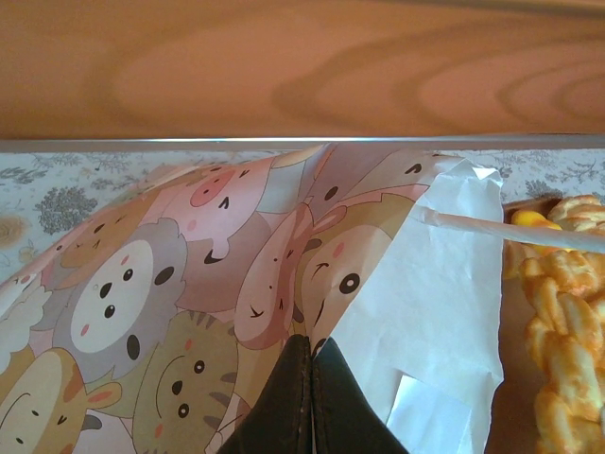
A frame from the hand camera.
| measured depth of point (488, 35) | 459 mm |
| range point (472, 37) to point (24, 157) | 556 mm |
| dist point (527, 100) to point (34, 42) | 645 mm |
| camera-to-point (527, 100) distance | 560 mm |
